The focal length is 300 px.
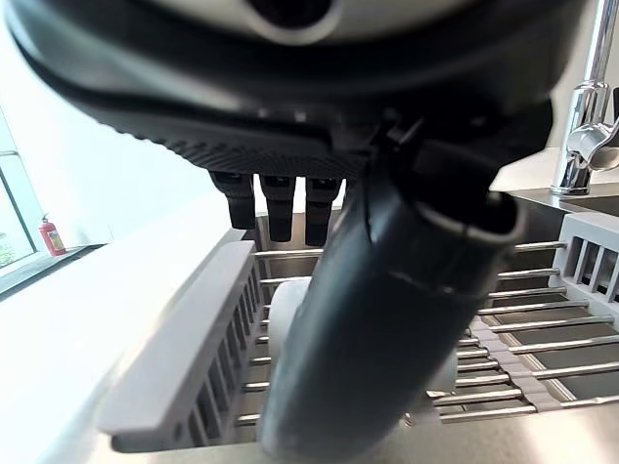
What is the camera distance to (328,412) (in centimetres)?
6.5

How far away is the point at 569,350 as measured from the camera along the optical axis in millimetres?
177

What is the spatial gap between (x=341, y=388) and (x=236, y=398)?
0.356 ft

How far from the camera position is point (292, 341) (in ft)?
0.23

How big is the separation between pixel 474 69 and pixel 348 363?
0.186 feet

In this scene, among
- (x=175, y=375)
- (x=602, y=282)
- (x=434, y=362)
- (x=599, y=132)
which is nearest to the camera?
(x=434, y=362)

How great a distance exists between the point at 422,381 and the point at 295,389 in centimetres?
2.9

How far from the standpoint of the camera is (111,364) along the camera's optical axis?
0.12 meters

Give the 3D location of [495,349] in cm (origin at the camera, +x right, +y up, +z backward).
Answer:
(14.0, -8.9, -21.5)

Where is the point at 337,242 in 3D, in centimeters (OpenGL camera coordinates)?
(0.6, -0.2, -6.2)

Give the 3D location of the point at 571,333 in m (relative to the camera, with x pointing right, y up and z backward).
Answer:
(0.180, -0.070, -0.192)

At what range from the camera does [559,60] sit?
0.05m

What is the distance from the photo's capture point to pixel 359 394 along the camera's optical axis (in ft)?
0.21

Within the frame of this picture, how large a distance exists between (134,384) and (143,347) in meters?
0.02

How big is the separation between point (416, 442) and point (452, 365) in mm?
102

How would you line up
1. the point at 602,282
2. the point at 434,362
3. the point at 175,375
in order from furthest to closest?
the point at 602,282 → the point at 175,375 → the point at 434,362

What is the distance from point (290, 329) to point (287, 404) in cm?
1.7

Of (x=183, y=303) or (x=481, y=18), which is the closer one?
(x=481, y=18)

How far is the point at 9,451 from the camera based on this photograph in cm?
14.2

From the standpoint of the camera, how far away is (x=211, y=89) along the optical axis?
0.05 m

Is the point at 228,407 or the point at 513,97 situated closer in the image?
the point at 513,97

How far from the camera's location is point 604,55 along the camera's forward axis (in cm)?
36.3

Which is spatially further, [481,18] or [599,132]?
[599,132]
